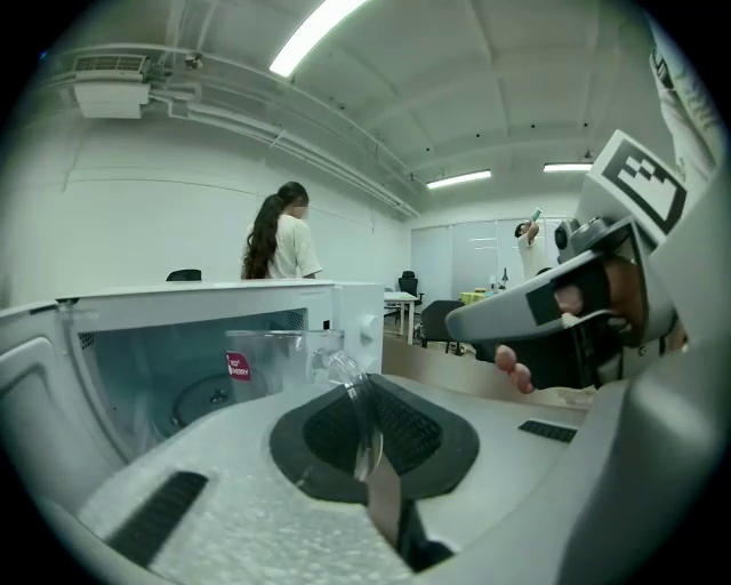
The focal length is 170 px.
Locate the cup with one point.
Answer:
(268, 359)

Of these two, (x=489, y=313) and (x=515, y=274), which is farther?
(x=515, y=274)

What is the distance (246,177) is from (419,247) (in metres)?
3.99

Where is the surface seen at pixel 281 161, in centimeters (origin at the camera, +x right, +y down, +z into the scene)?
(-125.3, -193.1, 207.1)

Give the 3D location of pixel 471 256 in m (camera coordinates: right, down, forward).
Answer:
(2.416, -0.786, 3.556)

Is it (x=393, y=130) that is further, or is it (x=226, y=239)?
(x=393, y=130)

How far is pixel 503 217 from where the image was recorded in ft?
9.93

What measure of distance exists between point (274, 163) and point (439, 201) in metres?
3.74

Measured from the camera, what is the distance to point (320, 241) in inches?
106.85

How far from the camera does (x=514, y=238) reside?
291.9cm

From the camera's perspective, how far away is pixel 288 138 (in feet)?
5.27

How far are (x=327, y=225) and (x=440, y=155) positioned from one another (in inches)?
104.50

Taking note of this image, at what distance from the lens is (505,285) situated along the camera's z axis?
10.169 feet

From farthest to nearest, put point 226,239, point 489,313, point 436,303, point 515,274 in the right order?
point 515,274 → point 226,239 → point 436,303 → point 489,313

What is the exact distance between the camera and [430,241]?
417.8 cm

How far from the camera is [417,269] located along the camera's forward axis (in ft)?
14.58

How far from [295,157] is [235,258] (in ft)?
6.07

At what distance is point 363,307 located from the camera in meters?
0.28
